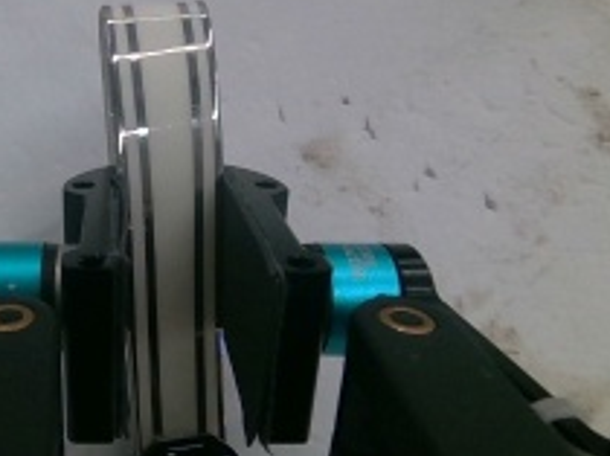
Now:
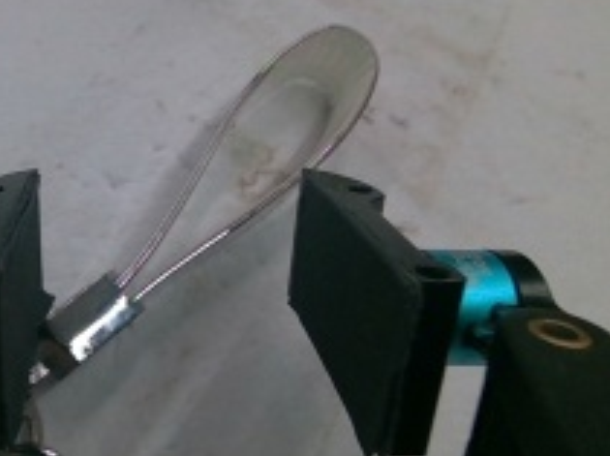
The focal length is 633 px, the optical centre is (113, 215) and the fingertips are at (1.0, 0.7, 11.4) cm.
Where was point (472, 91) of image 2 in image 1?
out of view
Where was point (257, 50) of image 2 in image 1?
out of view
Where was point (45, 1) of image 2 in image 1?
out of view
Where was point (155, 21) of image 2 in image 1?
[535, 0]
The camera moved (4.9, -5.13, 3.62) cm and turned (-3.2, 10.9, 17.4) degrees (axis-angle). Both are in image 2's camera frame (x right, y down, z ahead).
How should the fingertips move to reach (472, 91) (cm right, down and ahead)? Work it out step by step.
Match in image 1: out of view, so can't triangulate
Estimated depth ~ 15.1 cm
Right of the camera = (x - centre x) * depth / focal length = (472 - 113) * 15.1 / 633 = 8.6 cm
Down from the camera = (y - centre y) * depth / focal length = (91 - 215) * 15.1 / 633 = -3.0 cm
Offset = (right, down, depth) - fingertips = (8.6, -3.0, 15.1) - (1.0, 0.7, 11.4) = (7.6, -3.7, 3.7) cm
Between the fingers? no
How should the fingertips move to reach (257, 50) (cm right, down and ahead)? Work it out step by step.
Match in image 1: out of view, so can't triangulate
Estimated depth ~ 15.0 cm
Right of the camera = (x - centre x) * depth / focal length = (257 - 113) * 15.0 / 633 = 3.4 cm
Down from the camera = (y - centre y) * depth / focal length = (50 - 215) * 15.0 / 633 = -3.9 cm
Offset = (right, down, depth) - fingertips = (3.4, -3.9, 15.0) - (1.0, 0.7, 11.4) = (2.4, -4.6, 3.6) cm
Between the fingers? no
